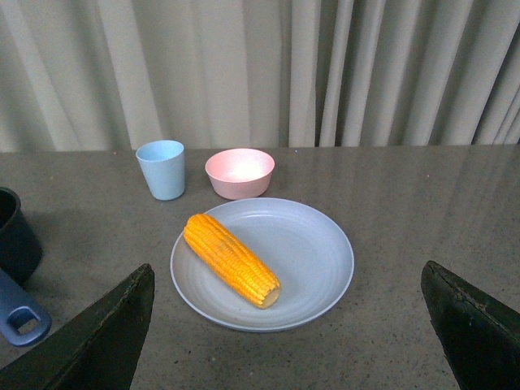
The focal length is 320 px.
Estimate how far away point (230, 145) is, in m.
0.712
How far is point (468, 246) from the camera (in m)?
0.453
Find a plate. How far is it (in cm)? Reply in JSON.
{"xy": [295, 239], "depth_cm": 45.8}
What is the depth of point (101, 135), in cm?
71.4
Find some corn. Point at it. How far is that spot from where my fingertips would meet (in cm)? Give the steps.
Where the fingertips would meet: pixel (285, 271), depth ≈ 10.0 cm
Corn: pixel (231, 260), depth ≈ 37.0 cm
Forward = object depth − fingertip depth = 37.0 − 10.0 = 27.0 cm
Right of the fingertips ≈ -4.0 cm
Down from the fingertips ≈ 4.8 cm
Straight-line distance = √(forward² + right² + down²) = √(27.0² + (-4.0)² + 4.8²) = 27.7 cm
